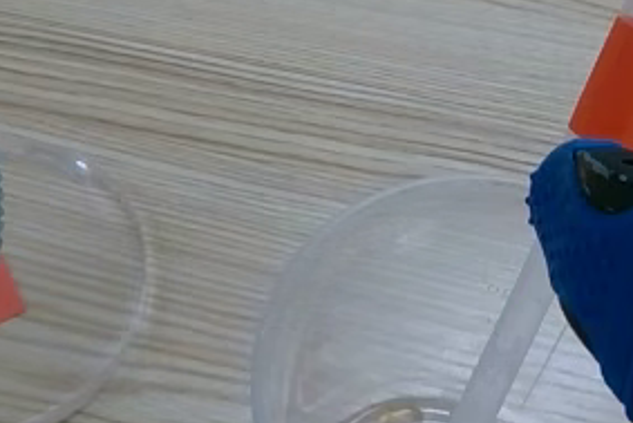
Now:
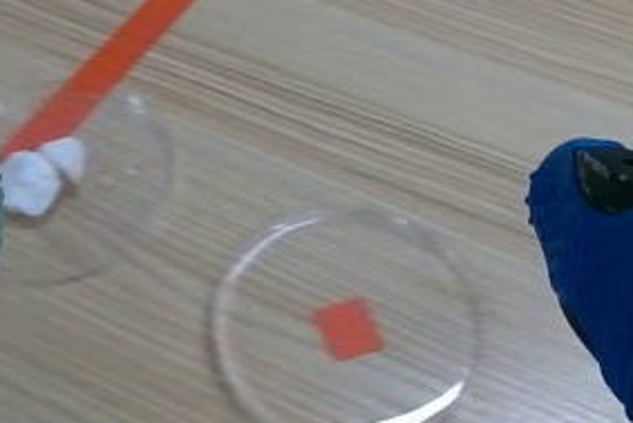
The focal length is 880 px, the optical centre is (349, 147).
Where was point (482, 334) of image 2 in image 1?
[151, 271]
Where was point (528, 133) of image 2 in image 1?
[212, 22]
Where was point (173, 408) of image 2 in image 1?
out of view
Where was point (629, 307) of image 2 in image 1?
on the gripper
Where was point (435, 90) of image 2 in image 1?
out of view
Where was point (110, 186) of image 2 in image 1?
out of view
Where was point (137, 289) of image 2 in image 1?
out of view
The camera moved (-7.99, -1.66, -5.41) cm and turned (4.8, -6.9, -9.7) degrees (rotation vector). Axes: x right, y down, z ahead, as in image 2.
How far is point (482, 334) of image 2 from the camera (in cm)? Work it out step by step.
In image 1: (151, 271)
Lens distortion: small
Without the rotation = (151, 271) rotated by (-4.8, 6.9, 9.7) degrees = (234, 317)
Shift in x = 234 - 482 = -248 px
Pixels from centre = 234 - 349 = -115 px
Depth = (focal length · move right - pixels from centre · move ahead) / shift = (880 · (-7.99) - (-115) · (-5.41)) / (-248) = (-7031.2 - 622.15) / (-248) = -7653.35 / (-248) = 30.9 cm
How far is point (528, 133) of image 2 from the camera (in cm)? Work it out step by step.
In image 1: (212, 22)
Lens distortion: small
Without the rotation = (212, 22) rotated by (-4.8, 6.9, 9.7) degrees = (336, 85)
Shift in x = 336 - 528 = -192 px
Pixels from centre = 336 - 349 = -13 px
Depth = (focal length · move right - pixels from centre · move ahead) / shift = (880 · (-7.99) - (-13) · (-5.41)) / (-192) = (-7031.2 - 70.33) / (-192) = -7101.53 / (-192) = 37.0 cm
